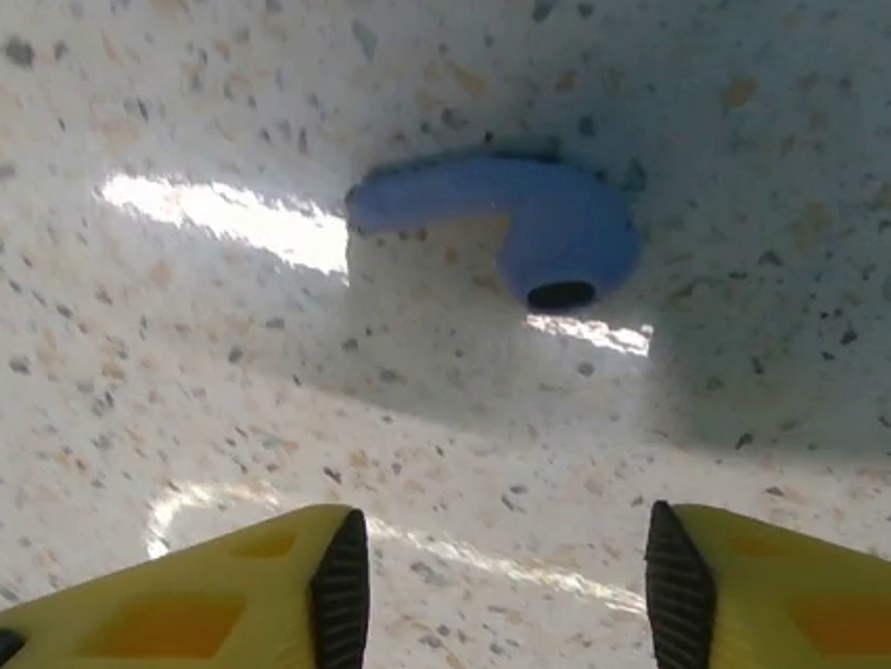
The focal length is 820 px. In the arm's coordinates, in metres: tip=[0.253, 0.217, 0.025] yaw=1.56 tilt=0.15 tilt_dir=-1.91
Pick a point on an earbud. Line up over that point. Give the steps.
Earbud: at (523, 228)
Where the gripper would land: (524, 451)
Error right in the picture ≈ 0.001 m
Error up in the picture ≈ 0.034 m
Picture right, in the arm's axes = (cos(yaw), sin(yaw)) = (cos(1.56), sin(1.56)) = (0.011, 1.000)
Picture up, in the arm's axes = (-sin(yaw), cos(yaw)) = (-1.000, 0.011)
Move = error right × picture right + error up × picture up = 0.001 × (0.011, 1.000) + 0.034 × (-1.000, 0.011) = (-0.034, 0.001) m
Target = tip + move = (0.253, 0.217) + (-0.034, 0.001) = (0.219, 0.218) m
Distance to move = √((-0.034)² + 0.001²) = 0.034 m
Lined up before moving (within 0.02 m)? 0.034 ≥ 0.02, so no
